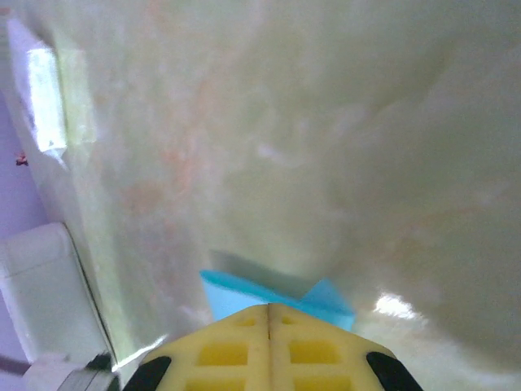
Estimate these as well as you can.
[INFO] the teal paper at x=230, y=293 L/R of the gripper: Left
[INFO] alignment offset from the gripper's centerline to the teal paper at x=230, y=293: 0.6 inches left, 1.0 inches down
